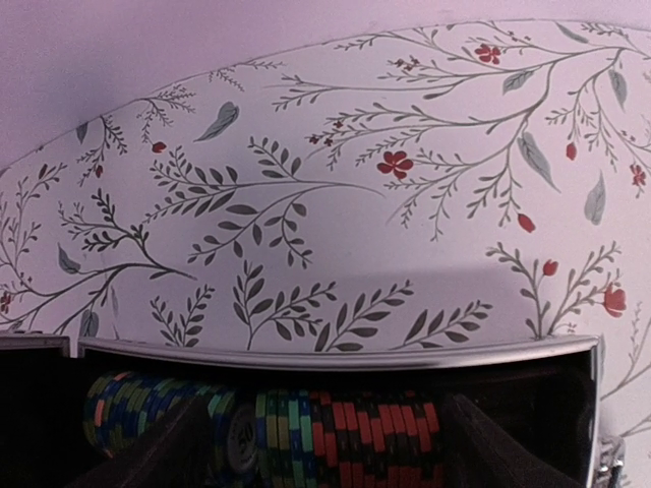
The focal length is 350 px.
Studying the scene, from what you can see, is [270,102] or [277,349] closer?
[277,349]

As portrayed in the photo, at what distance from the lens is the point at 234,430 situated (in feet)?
0.329

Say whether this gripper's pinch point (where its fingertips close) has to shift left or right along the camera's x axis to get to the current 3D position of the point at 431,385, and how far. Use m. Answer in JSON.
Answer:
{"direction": "right", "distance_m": 0.036}

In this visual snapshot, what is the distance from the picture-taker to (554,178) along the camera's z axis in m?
0.141

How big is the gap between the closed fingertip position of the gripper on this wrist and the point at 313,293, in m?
0.058

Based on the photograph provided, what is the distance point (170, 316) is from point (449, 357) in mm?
121

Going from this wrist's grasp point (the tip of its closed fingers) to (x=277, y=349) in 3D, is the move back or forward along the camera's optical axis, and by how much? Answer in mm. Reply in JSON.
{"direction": "forward", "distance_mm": 46}

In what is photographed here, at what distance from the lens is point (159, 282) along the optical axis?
0.503 feet

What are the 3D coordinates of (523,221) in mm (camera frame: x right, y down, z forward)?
(91, -8, 139)

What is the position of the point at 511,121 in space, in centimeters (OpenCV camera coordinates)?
(9.5, -6.0, 15.0)

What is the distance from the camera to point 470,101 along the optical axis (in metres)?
0.155

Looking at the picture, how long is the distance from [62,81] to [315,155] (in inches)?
6.27

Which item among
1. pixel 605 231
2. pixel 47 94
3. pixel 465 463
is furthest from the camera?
pixel 47 94

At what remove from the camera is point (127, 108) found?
0.182 metres

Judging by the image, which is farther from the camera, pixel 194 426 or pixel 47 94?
pixel 47 94

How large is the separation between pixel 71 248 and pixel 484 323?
0.715 feet

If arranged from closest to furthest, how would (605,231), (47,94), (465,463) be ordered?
(465,463) < (605,231) < (47,94)

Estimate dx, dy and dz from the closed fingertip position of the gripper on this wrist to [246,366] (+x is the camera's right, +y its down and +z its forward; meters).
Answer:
(-0.026, -0.010, 0.014)

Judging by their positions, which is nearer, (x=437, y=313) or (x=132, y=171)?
(x=437, y=313)

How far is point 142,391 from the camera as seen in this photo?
0.104 metres

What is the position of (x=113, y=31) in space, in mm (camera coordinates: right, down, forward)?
(-107, -106, 132)

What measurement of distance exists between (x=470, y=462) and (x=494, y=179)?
0.120m

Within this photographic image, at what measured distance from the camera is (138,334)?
149 millimetres

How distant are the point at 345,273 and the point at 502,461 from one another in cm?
9.8

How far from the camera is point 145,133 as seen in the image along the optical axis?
175 millimetres

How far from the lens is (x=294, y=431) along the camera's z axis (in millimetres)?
85

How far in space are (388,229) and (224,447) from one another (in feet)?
0.348
